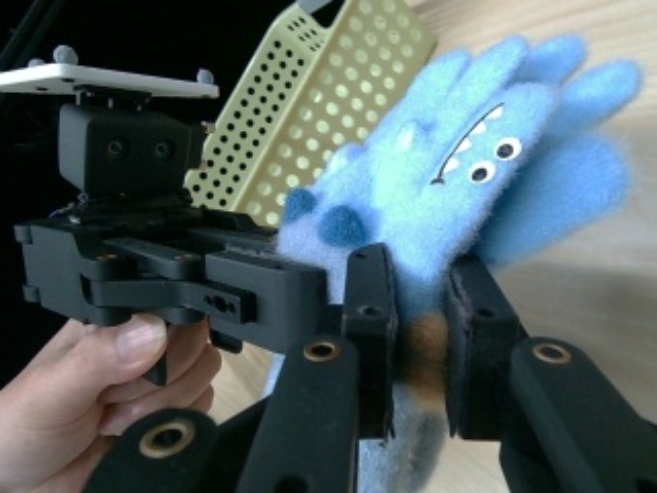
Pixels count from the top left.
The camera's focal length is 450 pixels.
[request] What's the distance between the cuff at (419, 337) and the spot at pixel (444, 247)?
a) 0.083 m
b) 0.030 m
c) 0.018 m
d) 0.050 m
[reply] c
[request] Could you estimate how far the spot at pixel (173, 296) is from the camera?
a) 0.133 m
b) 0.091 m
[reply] a
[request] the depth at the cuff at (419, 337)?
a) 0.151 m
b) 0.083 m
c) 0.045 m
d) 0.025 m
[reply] b
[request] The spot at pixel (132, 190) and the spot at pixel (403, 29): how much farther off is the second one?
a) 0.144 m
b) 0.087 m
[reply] a
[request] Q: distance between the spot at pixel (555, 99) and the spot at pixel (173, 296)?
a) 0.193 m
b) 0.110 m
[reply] b
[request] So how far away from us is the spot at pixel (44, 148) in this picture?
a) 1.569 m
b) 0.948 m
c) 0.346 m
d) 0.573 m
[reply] b
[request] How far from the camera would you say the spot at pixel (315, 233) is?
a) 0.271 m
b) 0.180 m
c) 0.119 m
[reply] c
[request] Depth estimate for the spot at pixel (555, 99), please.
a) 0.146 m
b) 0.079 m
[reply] b
